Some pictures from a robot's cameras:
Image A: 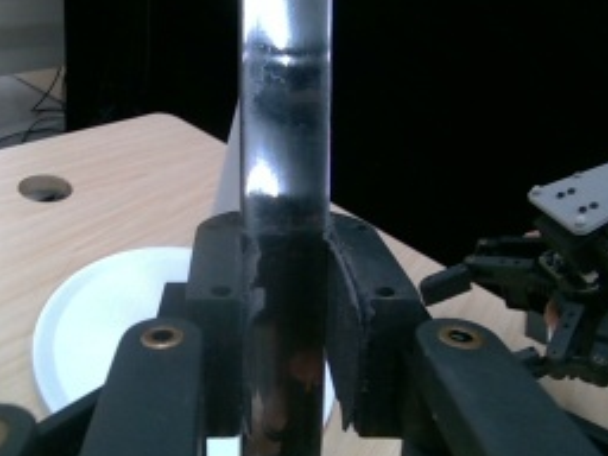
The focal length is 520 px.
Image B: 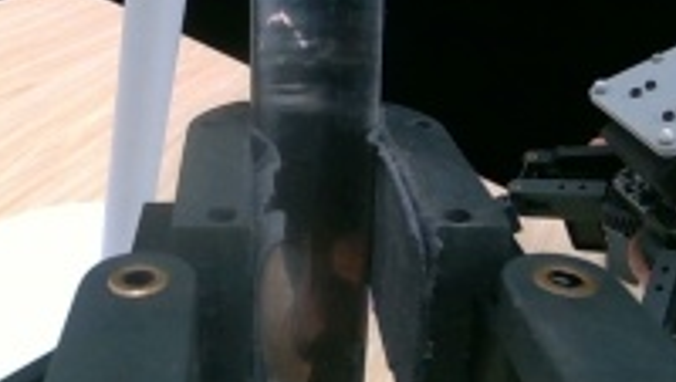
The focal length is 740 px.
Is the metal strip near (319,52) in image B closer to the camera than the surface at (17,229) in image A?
yes
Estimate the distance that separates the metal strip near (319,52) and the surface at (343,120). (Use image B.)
0.9 cm
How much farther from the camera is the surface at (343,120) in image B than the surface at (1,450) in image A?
4.2 cm
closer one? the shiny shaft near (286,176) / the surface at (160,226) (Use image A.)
the shiny shaft near (286,176)
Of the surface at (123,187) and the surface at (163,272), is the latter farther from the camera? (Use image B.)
no
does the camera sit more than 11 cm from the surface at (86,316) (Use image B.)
no
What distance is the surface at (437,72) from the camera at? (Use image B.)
109.0 cm
